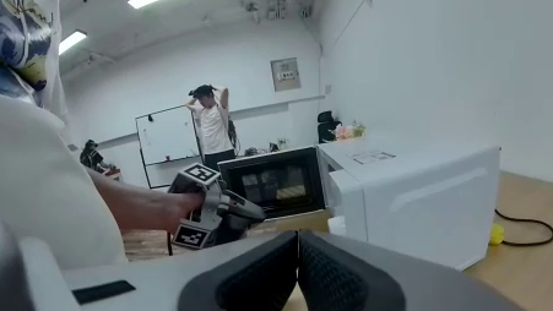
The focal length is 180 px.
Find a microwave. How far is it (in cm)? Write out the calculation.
Location: (282, 183)
Endpoints: (266, 154), (277, 217)
Apparent size = sqrt((277 - 266)^2 + (217 - 154)^2) = 64 px
Actual size: about 22.7 cm
Distance = focal length * actual size / apparent size = 180 * 22.7 / 64 = 63.8 cm
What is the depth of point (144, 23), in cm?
219.2
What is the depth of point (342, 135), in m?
0.721
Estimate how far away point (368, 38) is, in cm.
155.1
